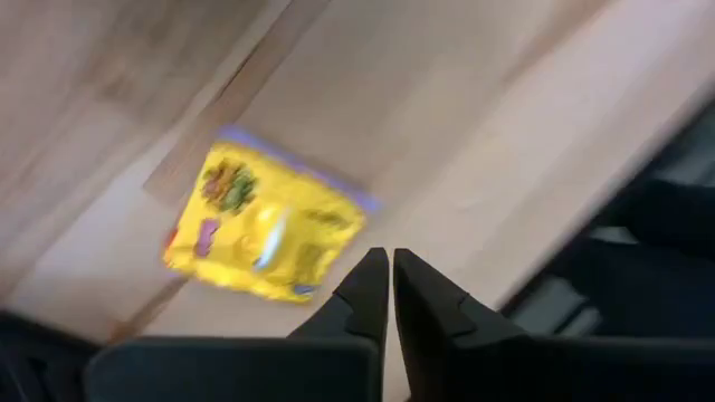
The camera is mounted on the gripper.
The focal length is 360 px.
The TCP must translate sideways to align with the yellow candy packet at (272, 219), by 50mm left.
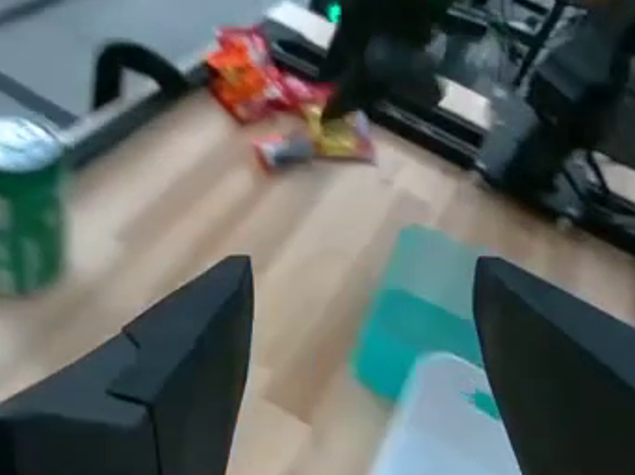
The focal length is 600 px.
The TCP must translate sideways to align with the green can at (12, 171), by 186mm left.
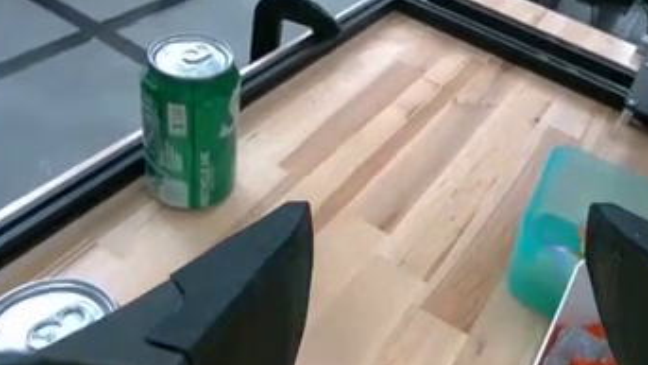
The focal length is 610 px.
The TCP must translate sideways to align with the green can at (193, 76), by 142mm left.
